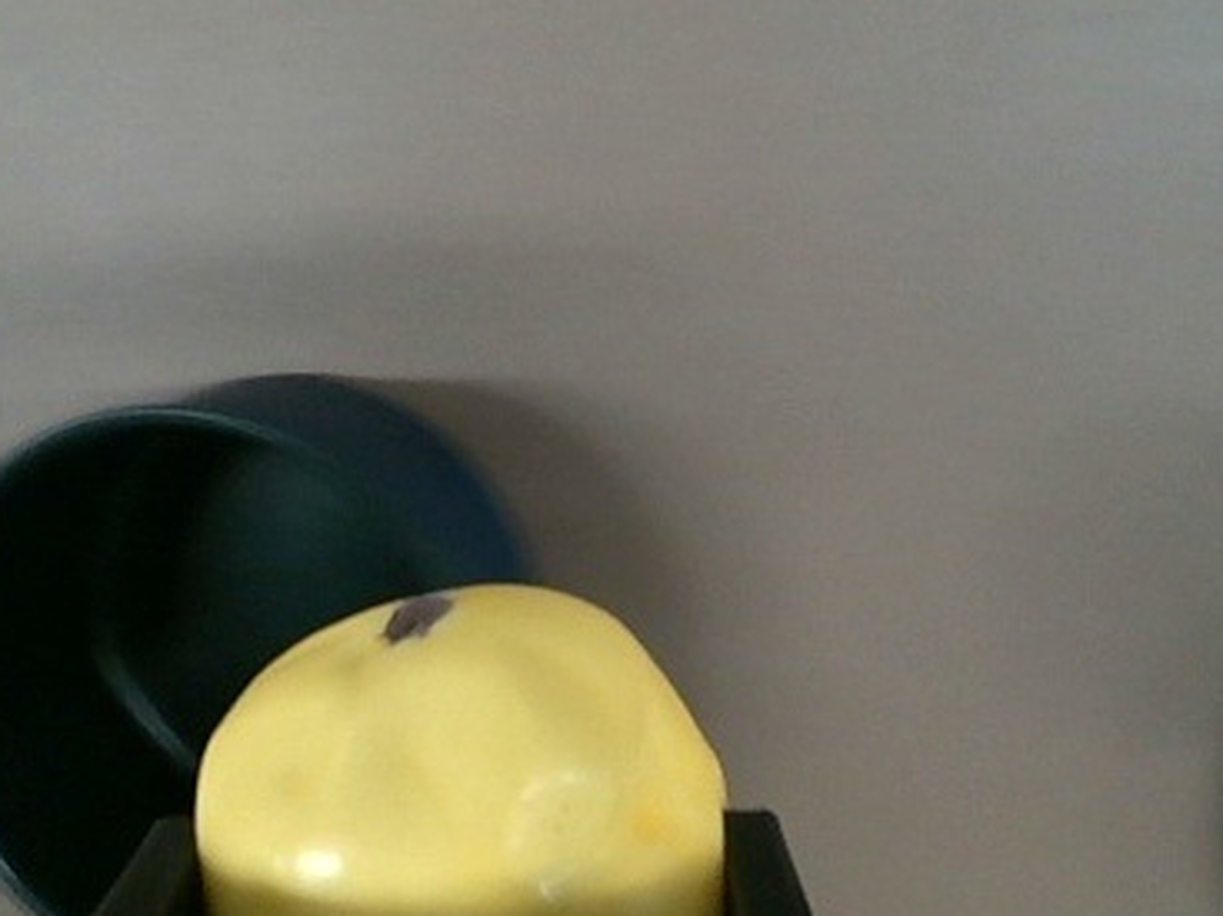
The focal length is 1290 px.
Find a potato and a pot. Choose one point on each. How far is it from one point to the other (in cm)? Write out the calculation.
Potato: at (461, 877), depth ≈ 13.1 cm
Pot: at (111, 627), depth ≈ 42.5 cm
Difference across the image ≈ 13.9 cm
Depth difference = 42.5 - 13.1 = 29.4 cm
Distance = sqrt(difference across the image^2 + depth difference^2) = sqrt(13.9^2 + 29.4^2) = 32.5 cm
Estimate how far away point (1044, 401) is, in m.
0.361
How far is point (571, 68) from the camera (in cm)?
37.2
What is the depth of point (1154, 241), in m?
0.347
